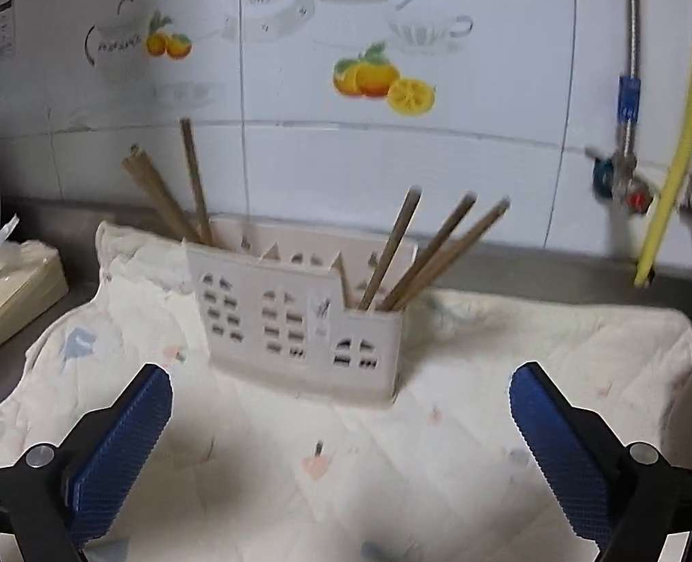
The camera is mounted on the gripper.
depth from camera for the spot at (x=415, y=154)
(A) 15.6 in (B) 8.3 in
A
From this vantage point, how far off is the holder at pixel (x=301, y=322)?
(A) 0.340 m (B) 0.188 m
A
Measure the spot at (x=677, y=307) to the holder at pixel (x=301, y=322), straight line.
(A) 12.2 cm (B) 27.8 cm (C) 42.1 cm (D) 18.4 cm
C
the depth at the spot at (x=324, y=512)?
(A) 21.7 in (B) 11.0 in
B
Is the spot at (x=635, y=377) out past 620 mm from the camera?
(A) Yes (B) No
B
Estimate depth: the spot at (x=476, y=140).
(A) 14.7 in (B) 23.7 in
A
